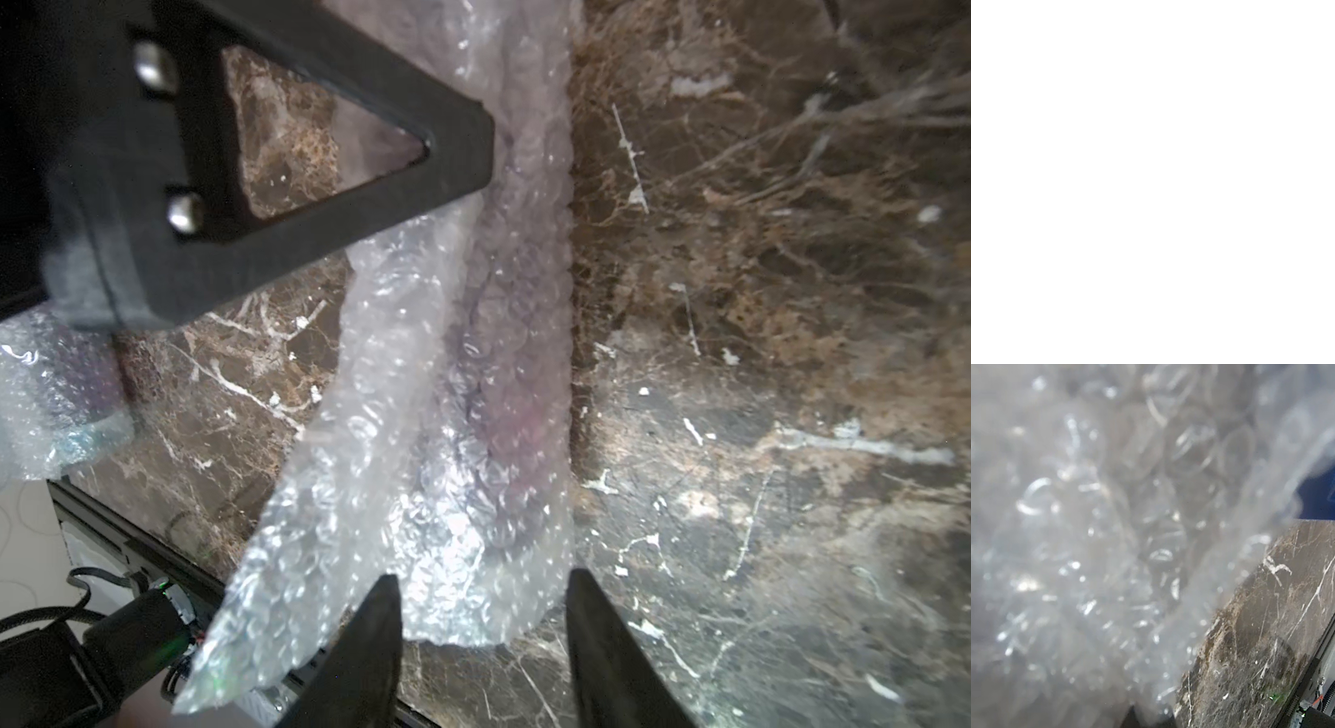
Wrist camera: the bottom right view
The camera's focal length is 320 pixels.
the spot at pixel x=1197, y=639 distance from lens	22.0 centimeters
depth order the spot at pixel x=1177, y=710 vs the spot at pixel x=1305, y=614 - farther	the spot at pixel x=1305, y=614
the spot at pixel x=1311, y=652 depth estimate	47.9 centimeters
